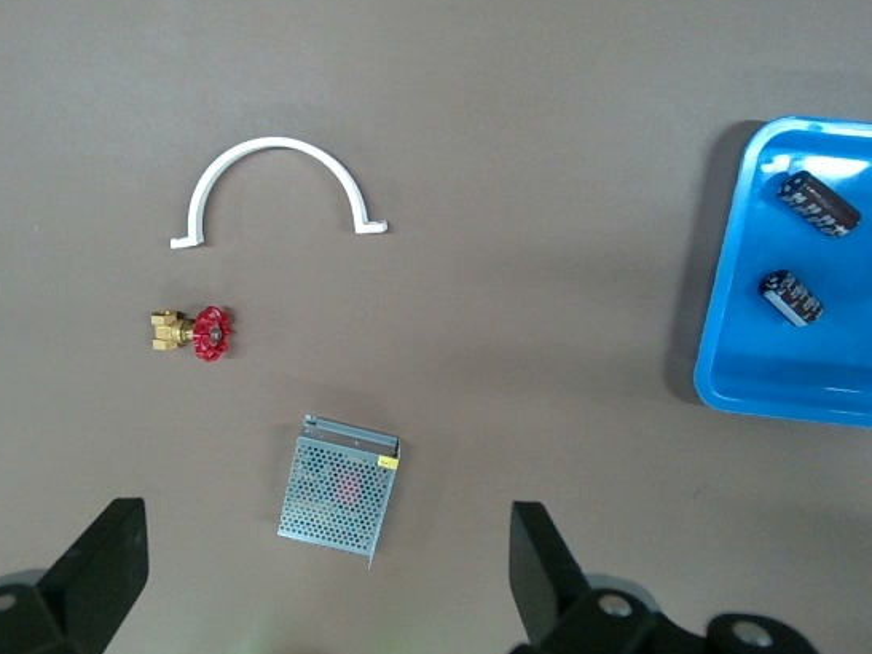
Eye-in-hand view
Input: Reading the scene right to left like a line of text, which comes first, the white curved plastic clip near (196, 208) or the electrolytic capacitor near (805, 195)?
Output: The electrolytic capacitor
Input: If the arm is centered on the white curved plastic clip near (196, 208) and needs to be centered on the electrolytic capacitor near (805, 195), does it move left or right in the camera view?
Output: Right
